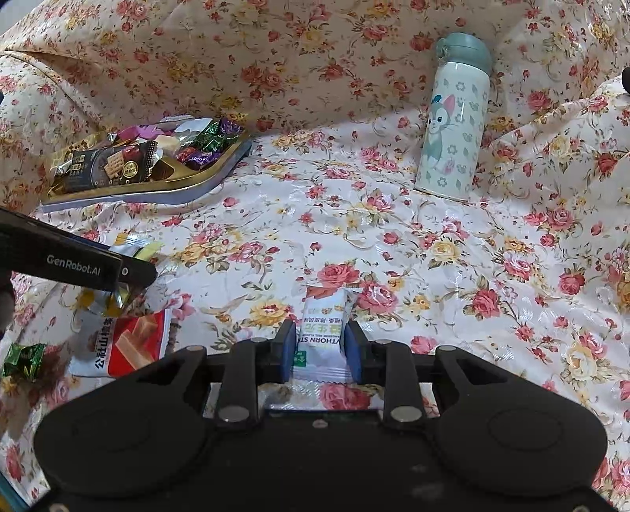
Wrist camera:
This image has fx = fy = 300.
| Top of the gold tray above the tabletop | 41 millimeters |
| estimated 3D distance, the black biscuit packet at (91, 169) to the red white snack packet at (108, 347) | 242 millimeters |
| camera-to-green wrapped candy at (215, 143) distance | 301 millimeters |
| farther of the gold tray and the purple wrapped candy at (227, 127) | the purple wrapped candy |
